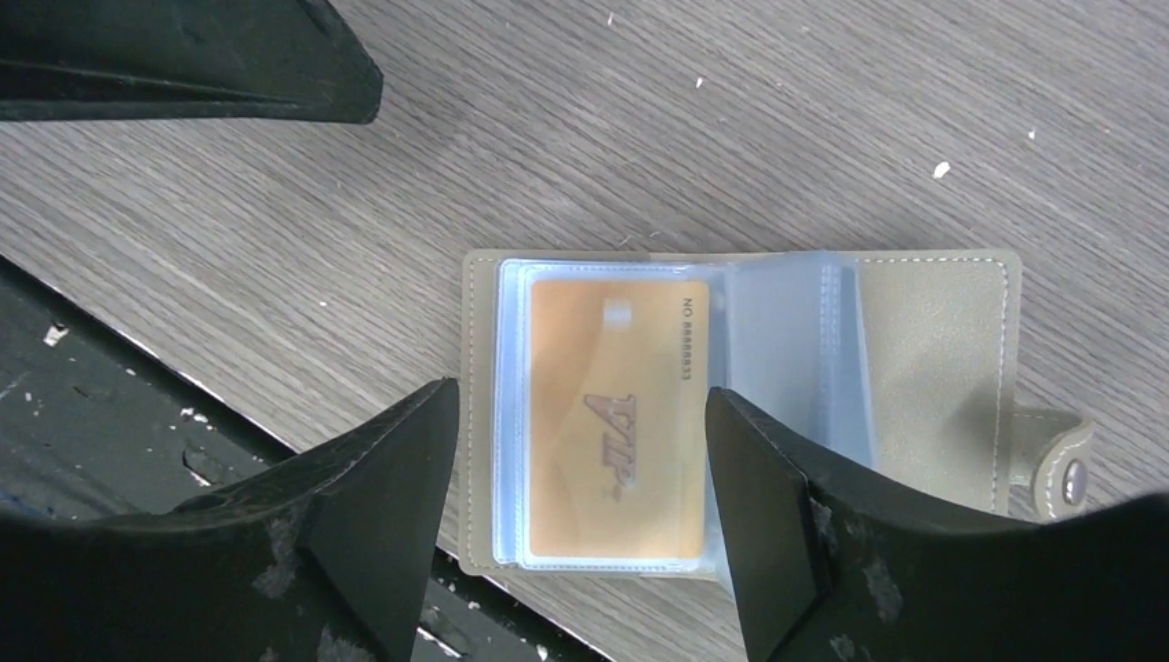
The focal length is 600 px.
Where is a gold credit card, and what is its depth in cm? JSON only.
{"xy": [619, 330], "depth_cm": 18.1}
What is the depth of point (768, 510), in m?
0.099
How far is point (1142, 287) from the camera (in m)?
0.183
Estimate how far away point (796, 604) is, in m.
0.086
